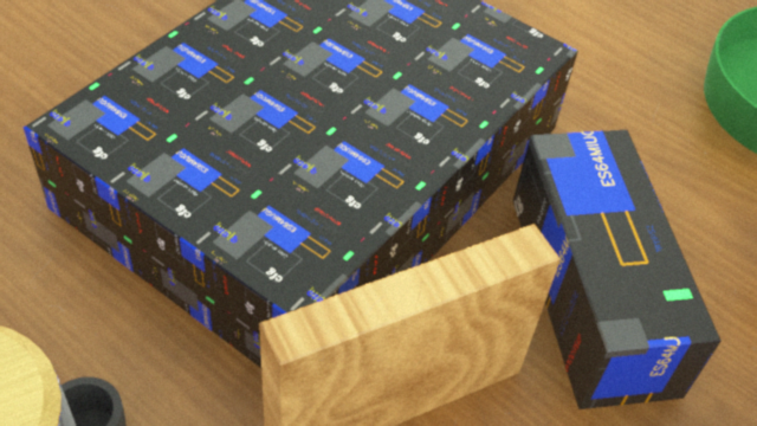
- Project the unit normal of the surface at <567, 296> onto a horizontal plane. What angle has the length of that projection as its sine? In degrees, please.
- 90°
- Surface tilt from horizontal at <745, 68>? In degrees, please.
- 0°
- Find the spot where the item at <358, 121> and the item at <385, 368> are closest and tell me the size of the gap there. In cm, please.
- 1.0 centimeters
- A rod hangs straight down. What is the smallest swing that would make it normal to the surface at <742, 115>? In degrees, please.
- 85°
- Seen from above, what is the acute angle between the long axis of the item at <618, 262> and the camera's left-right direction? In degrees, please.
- 81°
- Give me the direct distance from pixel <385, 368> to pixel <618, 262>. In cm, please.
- 11.9 centimeters
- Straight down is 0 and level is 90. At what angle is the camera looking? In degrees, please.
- 40°
